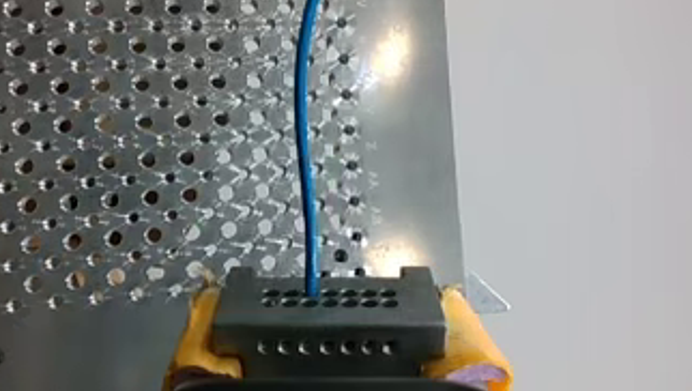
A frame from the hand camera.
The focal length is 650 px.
The camera sees point (39,5) at a depth of 33.0 cm.
Of point (173,153) and point (521,179), the one nearer the lens is point (173,153).
In this image, the depth of point (41,220) is roughly 32.4 cm.
Along the camera's viewing axis, point (173,291) is 33.6 cm out.
The photo places point (56,297) at a depth of 32.5 cm.
Seen from the camera, point (347,147) lies at a depth of 36.1 cm.
